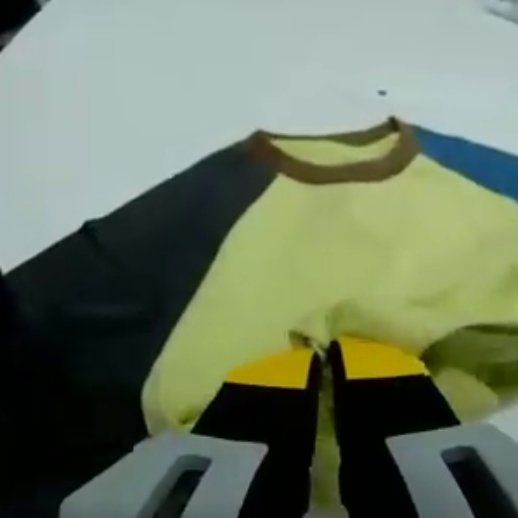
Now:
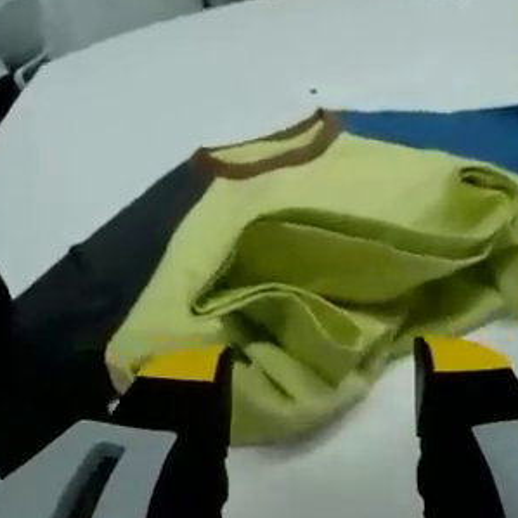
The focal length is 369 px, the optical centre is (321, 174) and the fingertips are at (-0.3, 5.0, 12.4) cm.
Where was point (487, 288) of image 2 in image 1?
out of view
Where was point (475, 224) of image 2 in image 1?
out of view
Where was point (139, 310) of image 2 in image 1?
[183, 330]
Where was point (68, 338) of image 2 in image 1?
[87, 349]
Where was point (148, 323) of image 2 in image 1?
[194, 349]
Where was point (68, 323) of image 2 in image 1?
[85, 326]
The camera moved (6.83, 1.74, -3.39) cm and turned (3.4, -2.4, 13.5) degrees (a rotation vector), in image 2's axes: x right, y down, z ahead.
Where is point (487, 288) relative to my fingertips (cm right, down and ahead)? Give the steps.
Match in image 1: out of view, so can't triangulate
Depth: about 18.5 cm
Right of the camera: about 9.4 cm
Down from the camera: about 6.4 cm
From the fingertips = (right, down, depth) - fingertips = (9.4, 6.4, 18.5) - (-0.3, 5.0, 12.4) = (9.7, 1.4, 6.1) cm
Between the fingers? no
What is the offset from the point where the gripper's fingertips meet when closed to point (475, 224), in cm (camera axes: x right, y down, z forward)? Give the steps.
Match in image 1: out of view, so can't triangulate
Depth: about 17.3 cm
Right of the camera: about 7.8 cm
Down from the camera: about 2.5 cm
From the fingertips = (right, down, depth) - fingertips = (7.8, 2.5, 17.3) - (-0.3, 5.0, 12.4) = (8.1, -2.5, 4.9) cm
Between the fingers? no
